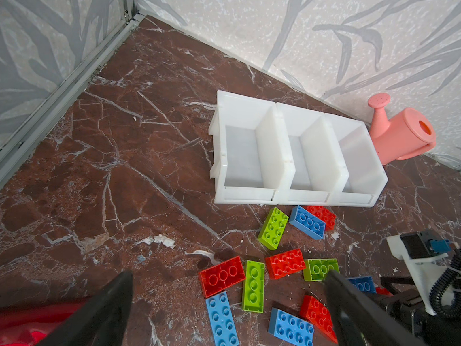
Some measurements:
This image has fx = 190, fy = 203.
Query: If this photo were cropped to just its right half, would most of the blue lego at [303, 220] survive the crop?
Result: Yes.
Query: Which direction in the picture, left or right, would the green brick at [253, 286] travel if it were pushed directly away from the gripper?
Result: Right.
